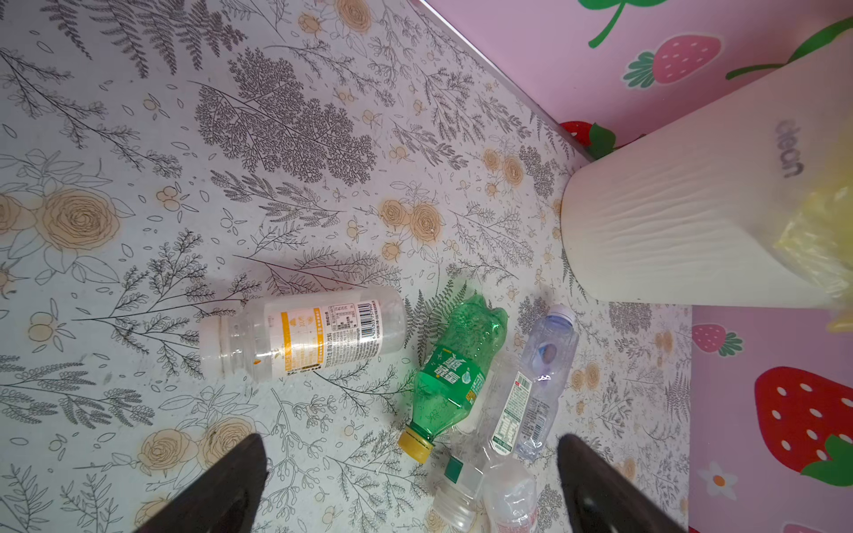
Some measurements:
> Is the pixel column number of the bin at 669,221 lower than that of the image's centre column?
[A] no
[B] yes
A
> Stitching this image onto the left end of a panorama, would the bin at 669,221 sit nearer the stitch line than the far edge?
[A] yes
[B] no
A
